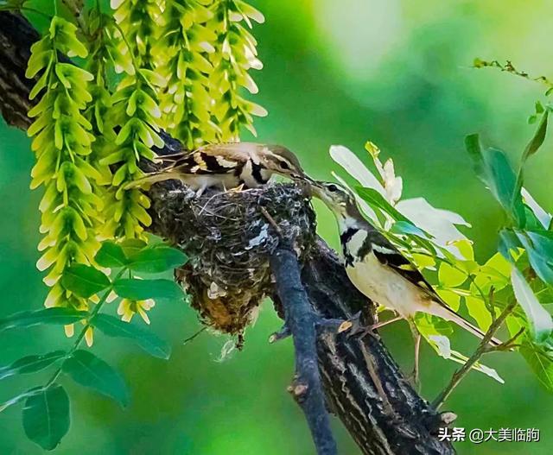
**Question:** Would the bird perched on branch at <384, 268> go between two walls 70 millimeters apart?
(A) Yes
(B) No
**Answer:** (A)

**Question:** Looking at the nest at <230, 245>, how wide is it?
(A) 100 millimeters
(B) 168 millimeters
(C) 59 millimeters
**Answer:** (A)

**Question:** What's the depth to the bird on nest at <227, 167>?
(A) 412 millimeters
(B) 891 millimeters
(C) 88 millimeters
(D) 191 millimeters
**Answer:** (B)

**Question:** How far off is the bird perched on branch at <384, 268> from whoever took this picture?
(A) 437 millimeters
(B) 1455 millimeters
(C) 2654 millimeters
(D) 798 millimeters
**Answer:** (D)

